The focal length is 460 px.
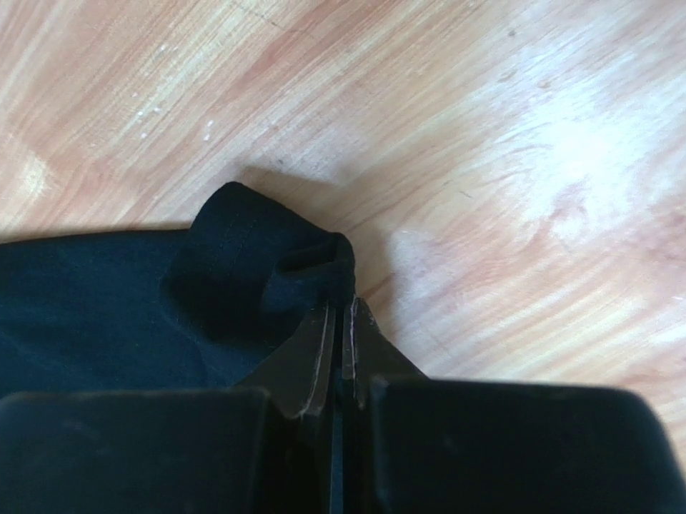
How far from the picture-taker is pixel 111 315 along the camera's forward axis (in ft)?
0.705

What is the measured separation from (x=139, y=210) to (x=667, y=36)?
0.195 meters

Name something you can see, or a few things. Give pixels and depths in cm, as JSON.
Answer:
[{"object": "t-shirt", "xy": [241, 258], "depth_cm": 18.5}]

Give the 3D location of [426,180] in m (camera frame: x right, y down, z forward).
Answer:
(0.030, -0.027, 0.165)

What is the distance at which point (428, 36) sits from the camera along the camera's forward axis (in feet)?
0.475

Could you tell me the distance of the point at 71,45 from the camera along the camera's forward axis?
0.549ft

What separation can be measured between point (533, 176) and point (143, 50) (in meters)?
0.145

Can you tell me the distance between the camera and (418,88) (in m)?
0.152

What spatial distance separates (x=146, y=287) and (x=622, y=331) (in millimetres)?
198

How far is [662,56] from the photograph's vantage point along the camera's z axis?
0.445 ft

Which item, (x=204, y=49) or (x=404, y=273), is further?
(x=404, y=273)

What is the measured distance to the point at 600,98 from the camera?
144 millimetres

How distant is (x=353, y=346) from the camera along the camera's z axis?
0.100m

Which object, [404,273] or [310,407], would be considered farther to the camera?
[404,273]

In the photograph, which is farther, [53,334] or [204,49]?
[53,334]

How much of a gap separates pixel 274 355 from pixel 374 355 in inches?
0.82

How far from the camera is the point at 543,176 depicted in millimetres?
157

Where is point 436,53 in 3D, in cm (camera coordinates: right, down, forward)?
(3.0, -6.5, 14.6)
